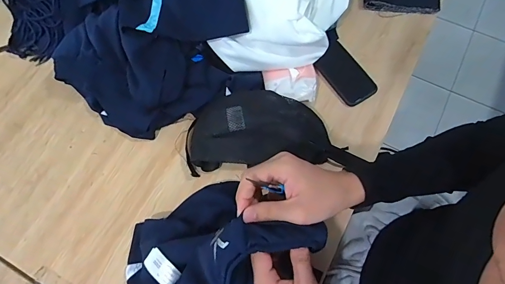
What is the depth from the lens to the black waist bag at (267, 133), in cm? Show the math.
Edges: (189, 170), (367, 161)
Real size across the view ≈ 34.0 cm
Apparent size = √((367 − 189)² + (170 − 161)²) = 178 px
Focal length ≈ 320 px
Distance = focal length × real size / apparent size = 320 × 34.0 / 178 = 61.1 cm
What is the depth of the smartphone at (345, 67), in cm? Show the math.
Edges: (326, 32), (372, 95)
Real size across the view ≈ 16.6 cm
Apparent size = √((372 − 326)² + (95 − 32)²) = 78 px
Distance = focal length × real size / apparent size = 320 × 16.6 / 78 = 68.1 cm
